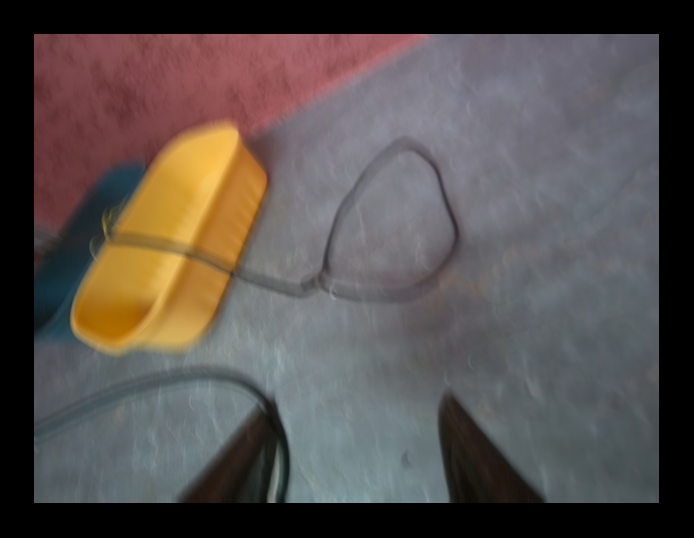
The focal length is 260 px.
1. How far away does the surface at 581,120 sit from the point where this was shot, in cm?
19.6
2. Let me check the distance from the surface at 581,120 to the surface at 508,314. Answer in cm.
15.8
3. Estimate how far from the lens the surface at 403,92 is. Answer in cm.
29.7
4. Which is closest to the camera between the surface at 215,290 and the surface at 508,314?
surface at 508,314
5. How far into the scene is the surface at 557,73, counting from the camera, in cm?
21.9
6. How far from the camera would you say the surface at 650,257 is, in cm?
14.8
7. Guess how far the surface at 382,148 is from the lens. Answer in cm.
27.7
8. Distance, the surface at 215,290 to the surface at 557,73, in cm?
37.0
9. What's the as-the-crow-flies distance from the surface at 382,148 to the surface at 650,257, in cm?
22.2
